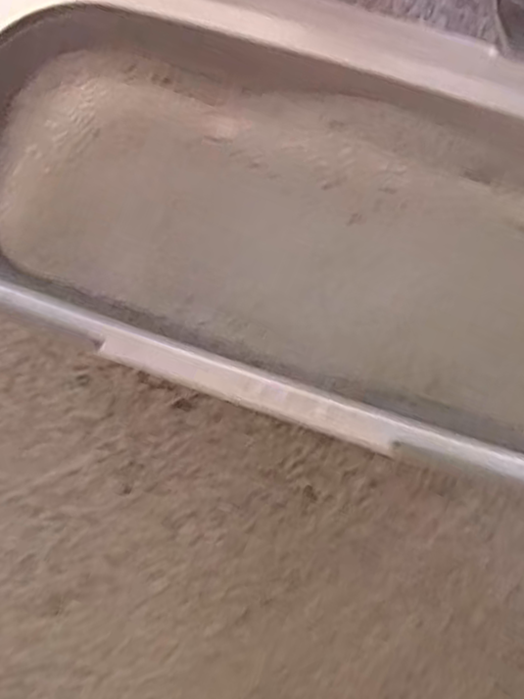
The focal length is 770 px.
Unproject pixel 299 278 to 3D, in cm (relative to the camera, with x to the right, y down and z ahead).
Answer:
(2.6, -5.1, 53.2)

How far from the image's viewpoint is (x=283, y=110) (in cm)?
55.2

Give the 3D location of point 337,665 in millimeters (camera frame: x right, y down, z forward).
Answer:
(54, 209, 574)

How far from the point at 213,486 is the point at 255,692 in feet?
0.444

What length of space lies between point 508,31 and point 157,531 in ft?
1.635

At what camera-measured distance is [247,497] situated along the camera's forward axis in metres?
0.596

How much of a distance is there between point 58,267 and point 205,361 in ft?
0.613

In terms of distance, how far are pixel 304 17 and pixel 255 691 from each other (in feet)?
1.504

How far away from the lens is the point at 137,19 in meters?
0.558

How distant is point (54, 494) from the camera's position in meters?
0.602

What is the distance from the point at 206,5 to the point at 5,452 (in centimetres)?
35.8

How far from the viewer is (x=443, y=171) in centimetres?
53.7

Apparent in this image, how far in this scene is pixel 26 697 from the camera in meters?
0.584

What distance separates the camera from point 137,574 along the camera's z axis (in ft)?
1.938

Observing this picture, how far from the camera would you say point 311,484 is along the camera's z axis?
1.950ft

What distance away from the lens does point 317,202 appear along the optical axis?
21.29 inches

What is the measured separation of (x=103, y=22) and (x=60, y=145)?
0.099 m

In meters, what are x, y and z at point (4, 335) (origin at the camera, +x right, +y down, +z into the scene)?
(-0.199, -0.016, 0.623)
